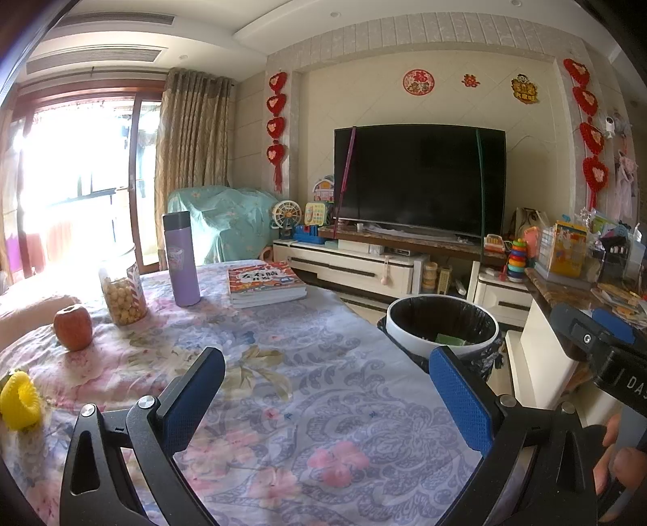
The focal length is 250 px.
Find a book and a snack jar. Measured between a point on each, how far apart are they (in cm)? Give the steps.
Book: at (265, 283), depth ≈ 50.2 cm
Snack jar: at (123, 295), depth ≈ 35.2 cm
Offset across the image ≈ 25.4 cm
Depth offset = 50.2 - 35.2 = 15.0 cm
Distance = √(offset across the image² + depth offset²) = √(25.4² + 15.0²) = 29.5 cm
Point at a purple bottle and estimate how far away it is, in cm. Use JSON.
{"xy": [181, 259], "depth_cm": 42.6}
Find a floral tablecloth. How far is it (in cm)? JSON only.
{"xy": [307, 364], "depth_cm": 30.3}
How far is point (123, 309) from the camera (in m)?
0.355
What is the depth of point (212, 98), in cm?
190.2
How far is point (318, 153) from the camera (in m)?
1.899
